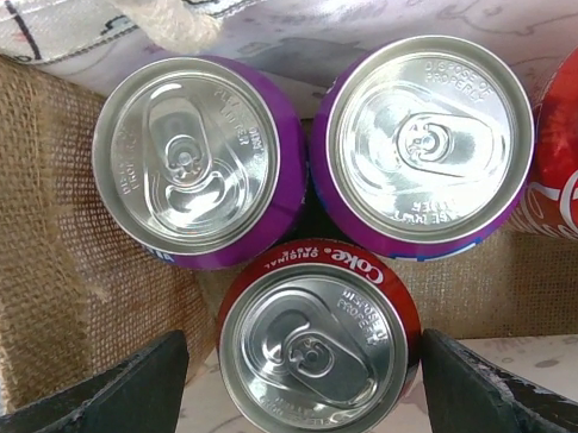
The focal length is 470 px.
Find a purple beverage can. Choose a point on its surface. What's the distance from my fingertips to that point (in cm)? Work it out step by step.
Where the fingertips would meet: at (301, 341), depth ≈ 14.9 cm
Purple beverage can: at (422, 145), depth ≈ 12.3 cm
Forward = object depth - fingertip depth = 12.3 - 14.9 = -2.6 cm
Right of the fingertips ≈ 3.2 cm
Down from the fingertips ≈ -5.5 cm
Distance = √(forward² + right² + down²) = √((-2.6)² + 3.2² + (-5.5)²) = 6.9 cm
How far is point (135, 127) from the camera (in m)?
0.129
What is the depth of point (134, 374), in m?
0.106
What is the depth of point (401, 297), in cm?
13.5
